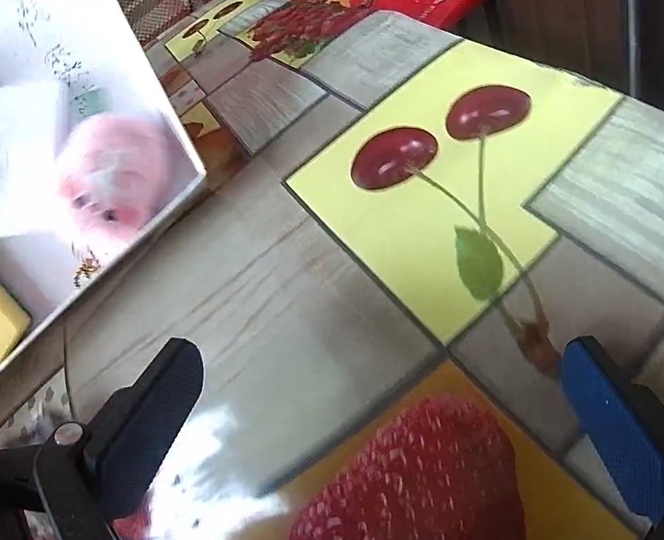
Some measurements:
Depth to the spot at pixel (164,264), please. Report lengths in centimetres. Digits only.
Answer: 21.4
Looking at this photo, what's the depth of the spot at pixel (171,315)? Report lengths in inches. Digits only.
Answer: 7.5
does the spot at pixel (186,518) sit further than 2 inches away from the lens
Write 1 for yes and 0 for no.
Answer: 1
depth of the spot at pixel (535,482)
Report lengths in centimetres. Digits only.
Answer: 9.5
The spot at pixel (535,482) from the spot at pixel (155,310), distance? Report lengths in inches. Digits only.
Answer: 6.9
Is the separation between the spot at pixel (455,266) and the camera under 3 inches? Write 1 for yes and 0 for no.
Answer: 0
